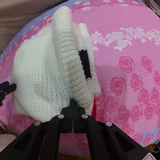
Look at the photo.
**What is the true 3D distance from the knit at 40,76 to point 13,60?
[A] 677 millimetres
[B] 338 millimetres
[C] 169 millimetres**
[B]

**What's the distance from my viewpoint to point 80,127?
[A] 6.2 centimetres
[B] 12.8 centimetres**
[A]

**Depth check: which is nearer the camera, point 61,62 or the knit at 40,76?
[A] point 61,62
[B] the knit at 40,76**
[A]

